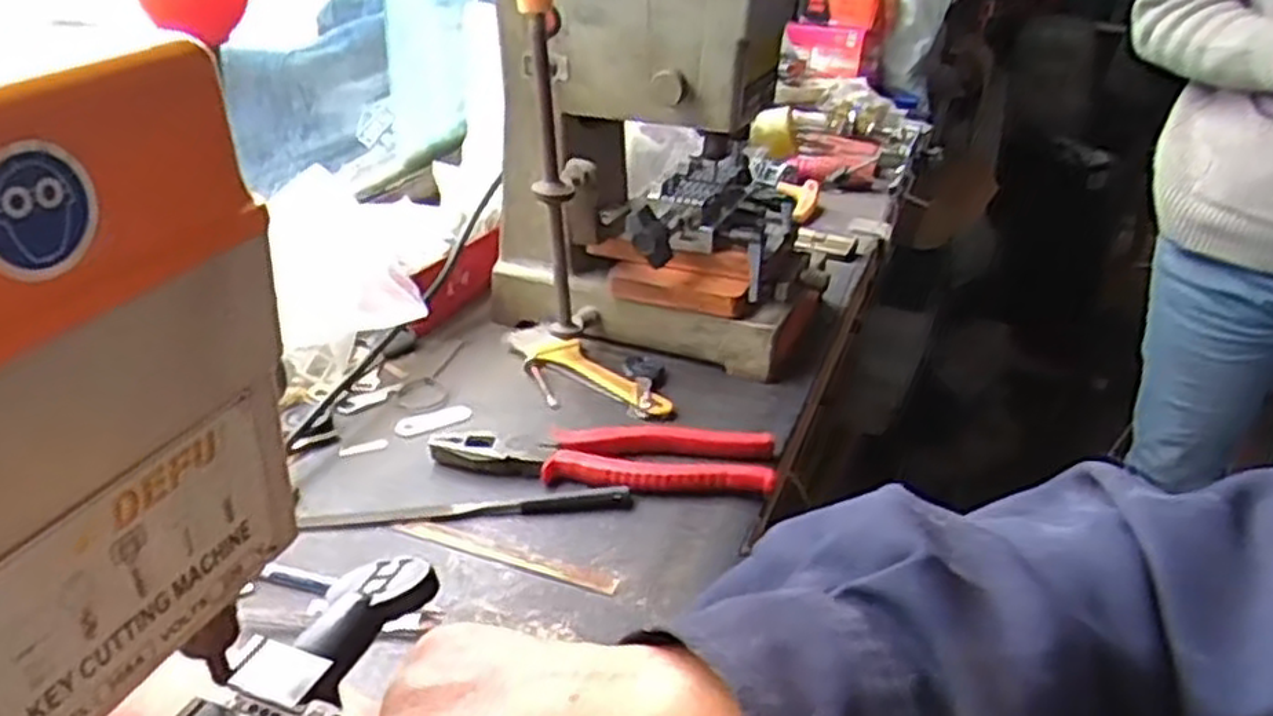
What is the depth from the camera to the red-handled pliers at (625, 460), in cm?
53.0
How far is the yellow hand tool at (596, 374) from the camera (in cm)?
61.4
